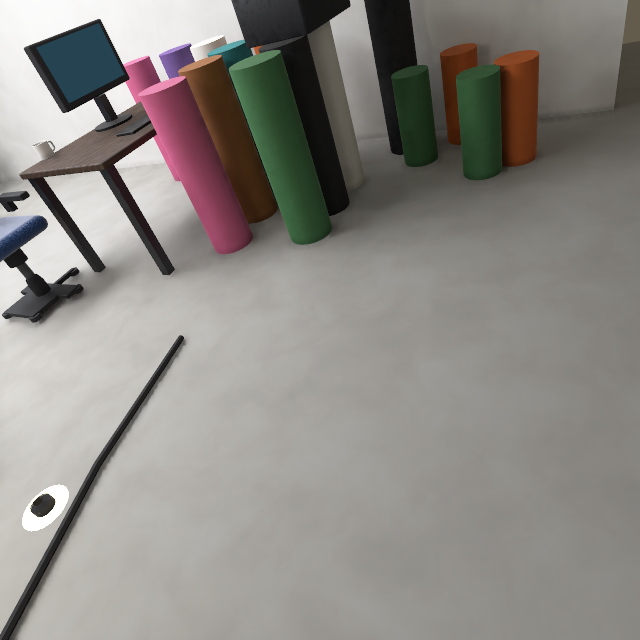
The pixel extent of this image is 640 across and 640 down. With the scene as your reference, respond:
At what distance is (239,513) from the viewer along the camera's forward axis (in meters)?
1.484

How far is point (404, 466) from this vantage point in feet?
4.752

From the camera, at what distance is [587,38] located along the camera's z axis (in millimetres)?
2666

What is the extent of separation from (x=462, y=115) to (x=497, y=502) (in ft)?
6.667

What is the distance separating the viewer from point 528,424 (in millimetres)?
1439

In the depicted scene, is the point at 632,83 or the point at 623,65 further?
the point at 623,65

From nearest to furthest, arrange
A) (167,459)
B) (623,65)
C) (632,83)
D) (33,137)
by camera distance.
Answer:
(167,459) → (632,83) → (623,65) → (33,137)

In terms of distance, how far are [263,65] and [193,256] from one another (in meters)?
1.271

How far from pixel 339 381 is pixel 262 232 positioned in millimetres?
1450

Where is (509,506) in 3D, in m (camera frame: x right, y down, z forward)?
(0.527, 0.518, 1.272)

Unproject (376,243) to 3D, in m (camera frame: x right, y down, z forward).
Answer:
(0.303, -0.411, 2.457)

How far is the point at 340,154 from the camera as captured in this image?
2862 mm

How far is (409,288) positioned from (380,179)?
1210 mm

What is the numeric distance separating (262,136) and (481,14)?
5.466 feet

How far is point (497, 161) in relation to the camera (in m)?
2.600

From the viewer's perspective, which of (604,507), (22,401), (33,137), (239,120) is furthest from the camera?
(33,137)

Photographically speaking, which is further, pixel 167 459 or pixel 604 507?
pixel 167 459

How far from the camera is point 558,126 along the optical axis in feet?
9.483

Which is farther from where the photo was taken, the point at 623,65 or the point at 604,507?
the point at 623,65

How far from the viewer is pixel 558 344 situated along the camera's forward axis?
5.371 ft

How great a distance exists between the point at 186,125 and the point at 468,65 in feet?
5.652

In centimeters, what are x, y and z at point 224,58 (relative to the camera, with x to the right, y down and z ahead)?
(-55.5, -152.0, 266.1)

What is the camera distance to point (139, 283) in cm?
285.9
